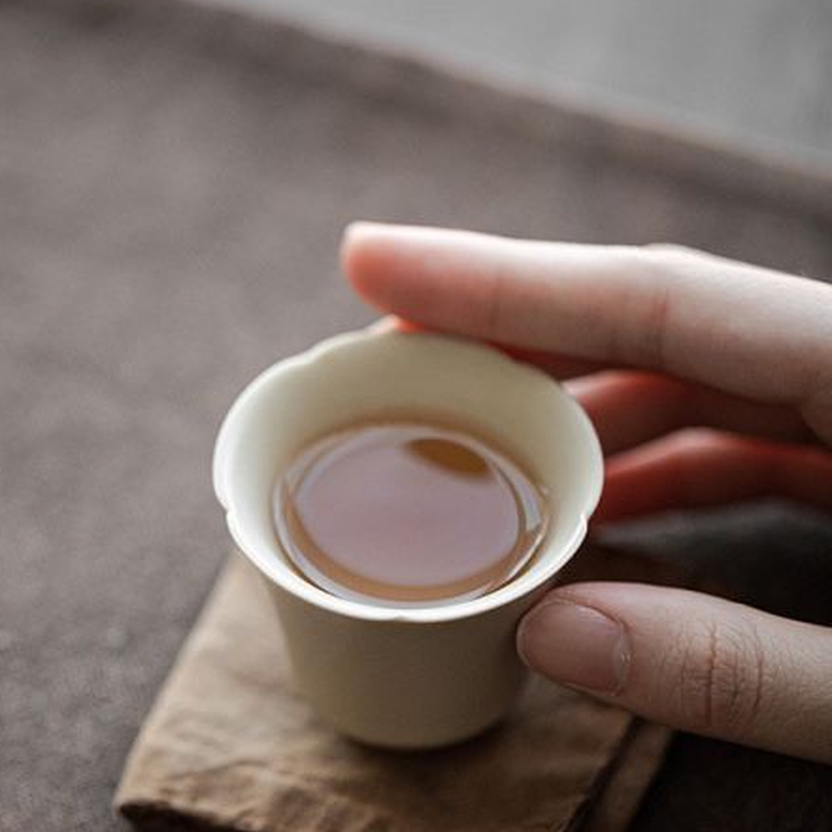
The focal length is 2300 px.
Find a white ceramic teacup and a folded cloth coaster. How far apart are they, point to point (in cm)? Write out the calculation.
White ceramic teacup: pixel (406, 642), depth ≈ 37.7 cm
Folded cloth coaster: pixel (387, 800), depth ≈ 40.7 cm
Difference in the image plane ≈ 2.8 cm
Depth difference = 40.7 − 37.7 = 3.0 cm
Distance = √(difference in the image plane² + depth difference²) = √(2.8² + 3.0²) = 4.1 cm
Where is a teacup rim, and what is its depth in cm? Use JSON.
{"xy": [400, 612], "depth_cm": 37.5}
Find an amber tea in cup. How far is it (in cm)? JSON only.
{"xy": [408, 512], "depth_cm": 40.3}
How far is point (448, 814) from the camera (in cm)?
40.4
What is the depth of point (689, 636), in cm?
38.2
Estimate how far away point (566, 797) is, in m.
0.402
